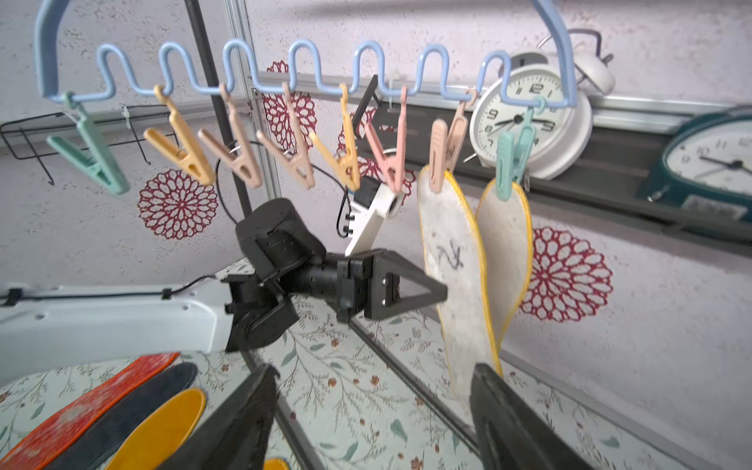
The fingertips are 36.6 centimeters off the work surface.
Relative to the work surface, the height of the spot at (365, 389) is 0.0 centimeters.
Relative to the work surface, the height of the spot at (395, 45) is 47.2 centimeters.
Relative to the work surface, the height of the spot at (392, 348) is 0.0 centimeters.
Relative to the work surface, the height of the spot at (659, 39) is 47.1 centimeters.
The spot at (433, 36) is 48.2 centimeters above the work surface.
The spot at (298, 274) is 24.6 centimeters above the work surface.
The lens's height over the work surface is 45.9 centimeters.
